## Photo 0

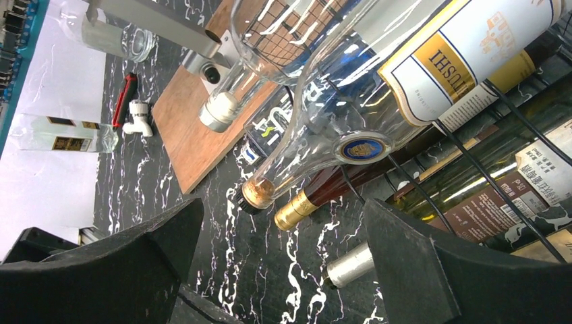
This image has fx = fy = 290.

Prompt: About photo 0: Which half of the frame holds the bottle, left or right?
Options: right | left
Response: left

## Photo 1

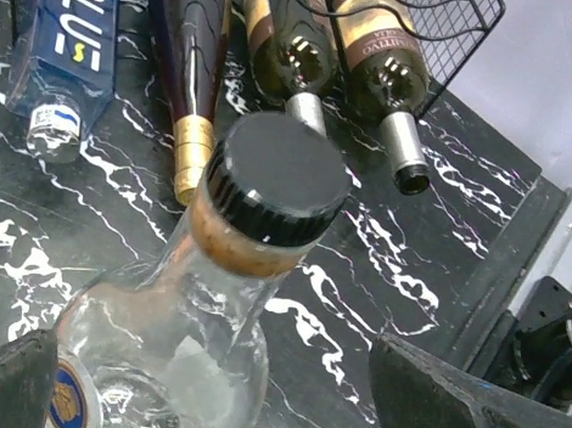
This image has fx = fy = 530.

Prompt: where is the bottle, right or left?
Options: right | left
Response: left

